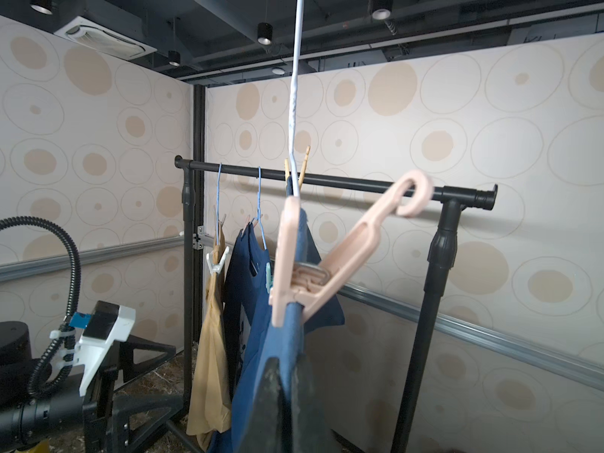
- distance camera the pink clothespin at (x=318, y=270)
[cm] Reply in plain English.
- That's 9.4 cm.
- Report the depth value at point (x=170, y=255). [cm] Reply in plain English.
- Maybe 92.2 cm.
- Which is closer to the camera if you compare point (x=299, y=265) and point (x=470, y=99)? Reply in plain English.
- The closer one is point (x=299, y=265).
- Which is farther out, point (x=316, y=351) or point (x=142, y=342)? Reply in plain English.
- Point (x=316, y=351), it's more distant.
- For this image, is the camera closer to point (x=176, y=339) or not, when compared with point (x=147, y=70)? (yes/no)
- No
